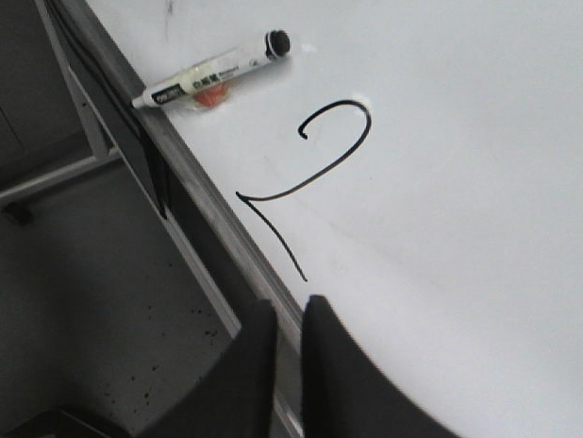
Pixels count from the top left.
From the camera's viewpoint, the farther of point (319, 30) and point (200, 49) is point (200, 49).
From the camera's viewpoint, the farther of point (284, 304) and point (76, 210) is point (76, 210).
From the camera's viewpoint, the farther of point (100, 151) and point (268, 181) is point (100, 151).
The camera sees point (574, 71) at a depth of 21 cm.
